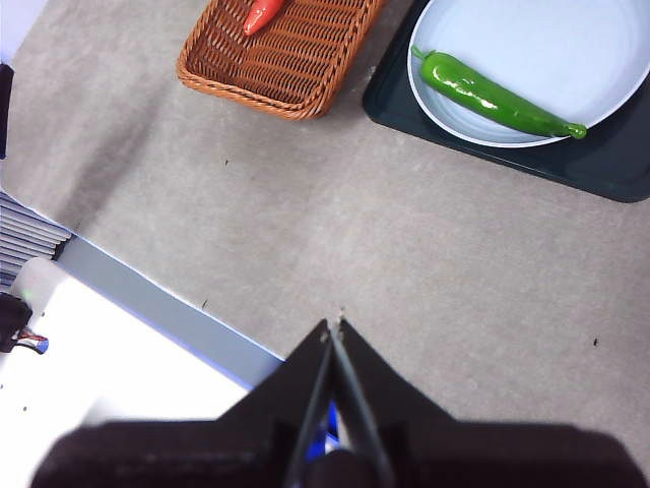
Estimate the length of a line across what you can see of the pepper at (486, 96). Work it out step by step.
Physical size: about 13.7 cm
Endpoints: (422, 62), (562, 136)
Size in the image = sqrt((562 - 422)^2 + (136 - 62)^2) = 158 px
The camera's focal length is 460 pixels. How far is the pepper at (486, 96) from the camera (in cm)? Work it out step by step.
Distance = focal length * physical size / size in the image = 460 * 13.7 / 158 = 39.9 cm
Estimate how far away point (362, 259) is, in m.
0.417
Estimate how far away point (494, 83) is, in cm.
39.4
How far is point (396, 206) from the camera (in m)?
0.421
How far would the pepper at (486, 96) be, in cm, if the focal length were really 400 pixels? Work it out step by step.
Distance = focal length * physical size / size in the image = 400 * 13.7 / 158 = 34.7 cm
